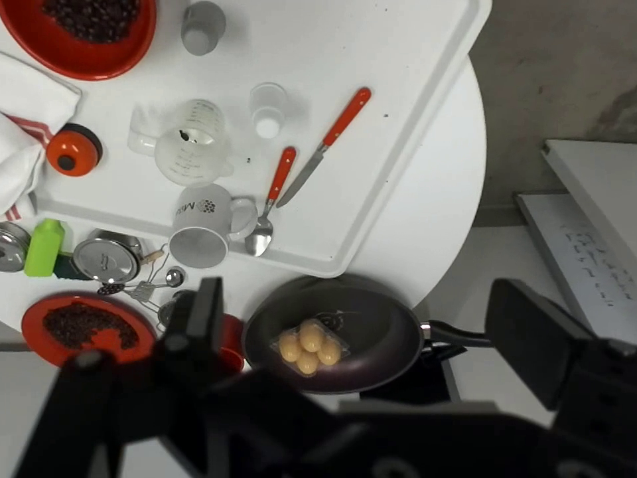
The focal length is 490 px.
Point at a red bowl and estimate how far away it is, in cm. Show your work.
Location: (138, 46)
Edge pixels: (14, 40), (152, 40)
Span in the image = 152 - 14 = 138 px
Real span ≈ 15.0 cm
Depth = focal length * real span / span in the image = 490 * 15.0 / 138 = 53.3 cm
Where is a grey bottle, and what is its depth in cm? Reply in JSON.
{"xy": [203, 28], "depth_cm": 49.5}
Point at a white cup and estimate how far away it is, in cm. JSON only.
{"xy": [202, 228], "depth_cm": 65.1}
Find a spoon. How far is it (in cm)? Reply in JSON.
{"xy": [282, 177], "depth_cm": 67.4}
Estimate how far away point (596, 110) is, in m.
1.439
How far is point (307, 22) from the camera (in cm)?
54.2
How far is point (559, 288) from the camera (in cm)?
141.2
